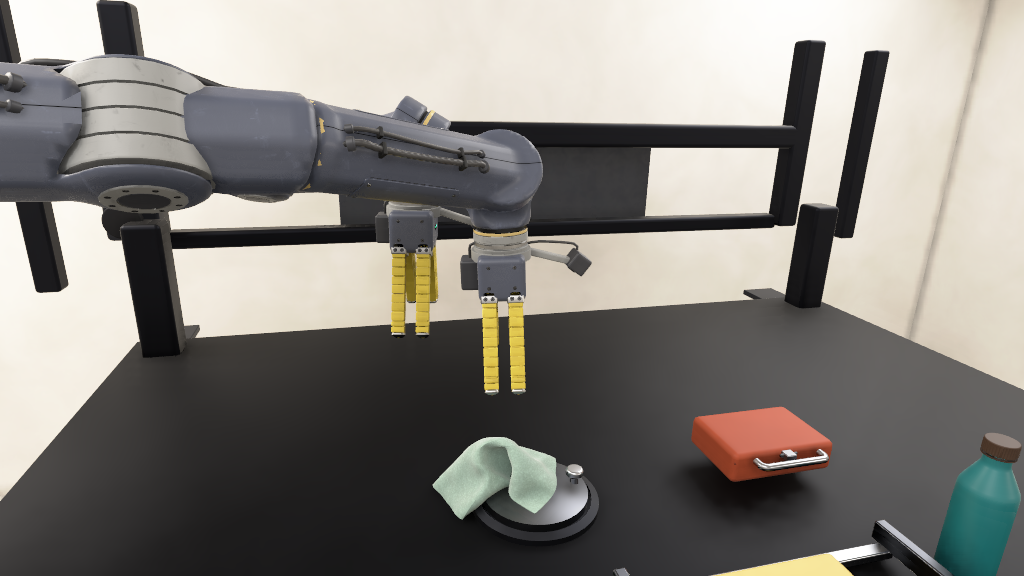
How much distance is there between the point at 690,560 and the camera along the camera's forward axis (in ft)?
2.30

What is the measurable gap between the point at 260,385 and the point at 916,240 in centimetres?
275.6

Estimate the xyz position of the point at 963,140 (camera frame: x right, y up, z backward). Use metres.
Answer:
(1.893, 0.618, -2.500)

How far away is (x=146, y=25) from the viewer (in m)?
1.70

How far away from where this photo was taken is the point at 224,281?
1955mm

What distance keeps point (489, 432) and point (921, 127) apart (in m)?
2.46

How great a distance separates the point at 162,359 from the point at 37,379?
1087mm

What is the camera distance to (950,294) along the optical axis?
259.2cm

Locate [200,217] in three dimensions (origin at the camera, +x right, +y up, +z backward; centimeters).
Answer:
(-98.2, 22.2, -188.0)

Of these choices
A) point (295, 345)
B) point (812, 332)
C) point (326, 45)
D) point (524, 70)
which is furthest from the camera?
point (524, 70)

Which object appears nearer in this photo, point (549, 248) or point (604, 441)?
point (604, 441)

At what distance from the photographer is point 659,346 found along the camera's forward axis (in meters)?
1.32

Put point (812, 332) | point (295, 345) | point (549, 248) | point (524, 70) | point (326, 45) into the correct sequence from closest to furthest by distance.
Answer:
point (295, 345)
point (812, 332)
point (326, 45)
point (524, 70)
point (549, 248)

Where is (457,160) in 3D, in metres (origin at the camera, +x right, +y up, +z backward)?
(-0.053, 0.123, -0.577)

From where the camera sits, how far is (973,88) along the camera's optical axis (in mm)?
2448

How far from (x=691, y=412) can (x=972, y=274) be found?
219.1 centimetres

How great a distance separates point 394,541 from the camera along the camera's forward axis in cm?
72.1

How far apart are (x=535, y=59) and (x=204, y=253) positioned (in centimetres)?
125.2

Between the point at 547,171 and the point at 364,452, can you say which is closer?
the point at 364,452

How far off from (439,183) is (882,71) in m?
1.69

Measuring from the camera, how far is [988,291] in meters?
2.44

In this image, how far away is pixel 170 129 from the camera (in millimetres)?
431
